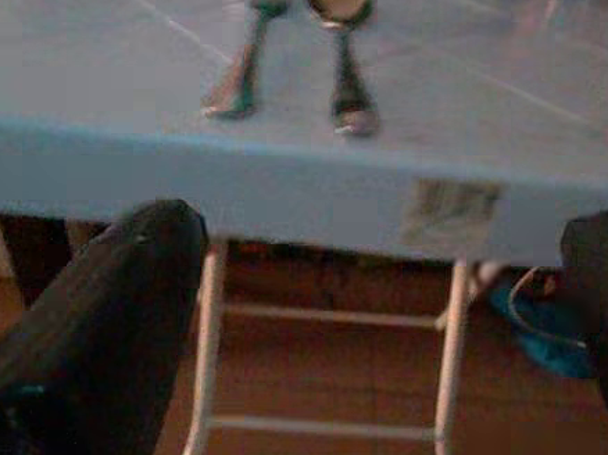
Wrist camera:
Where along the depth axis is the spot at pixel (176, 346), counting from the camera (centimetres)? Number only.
8.4
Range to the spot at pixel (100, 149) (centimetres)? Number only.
18.4
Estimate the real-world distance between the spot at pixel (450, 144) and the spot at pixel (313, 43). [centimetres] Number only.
10.4
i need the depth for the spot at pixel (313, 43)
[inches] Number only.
10.4
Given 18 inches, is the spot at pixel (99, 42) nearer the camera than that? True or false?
True
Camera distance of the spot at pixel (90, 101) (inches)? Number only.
7.6
